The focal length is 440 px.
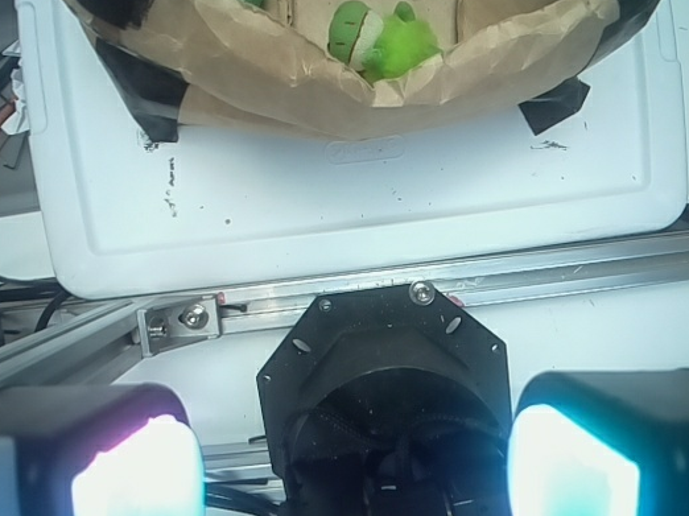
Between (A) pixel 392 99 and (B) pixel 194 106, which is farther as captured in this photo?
(B) pixel 194 106

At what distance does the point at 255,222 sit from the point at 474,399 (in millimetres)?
167

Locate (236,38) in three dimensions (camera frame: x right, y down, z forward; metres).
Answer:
(-0.037, -0.075, 0.146)

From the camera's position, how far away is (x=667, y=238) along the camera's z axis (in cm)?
28.1

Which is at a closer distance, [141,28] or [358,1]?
[141,28]

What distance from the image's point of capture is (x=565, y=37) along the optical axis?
153 millimetres

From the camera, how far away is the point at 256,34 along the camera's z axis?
144mm

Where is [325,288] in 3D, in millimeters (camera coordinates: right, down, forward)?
(-12, 20, 282)

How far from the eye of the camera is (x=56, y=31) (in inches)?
10.72

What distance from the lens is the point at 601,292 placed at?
11.17 inches

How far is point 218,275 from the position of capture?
0.926 feet

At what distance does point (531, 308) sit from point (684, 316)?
110 mm

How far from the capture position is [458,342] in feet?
0.912

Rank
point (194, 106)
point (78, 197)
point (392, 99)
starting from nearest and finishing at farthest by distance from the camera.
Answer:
1. point (392, 99)
2. point (194, 106)
3. point (78, 197)

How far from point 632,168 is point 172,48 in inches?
11.09

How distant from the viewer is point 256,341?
11.38 inches

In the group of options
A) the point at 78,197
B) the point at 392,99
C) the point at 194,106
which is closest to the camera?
the point at 392,99

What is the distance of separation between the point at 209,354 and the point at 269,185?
0.120m

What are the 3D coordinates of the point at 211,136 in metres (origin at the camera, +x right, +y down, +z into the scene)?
(-0.085, -0.078, 0.278)

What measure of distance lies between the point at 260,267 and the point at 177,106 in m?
0.108

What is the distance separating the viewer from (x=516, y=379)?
0.952 feet

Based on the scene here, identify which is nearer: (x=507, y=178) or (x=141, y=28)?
(x=141, y=28)

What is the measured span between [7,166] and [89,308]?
12.1 centimetres
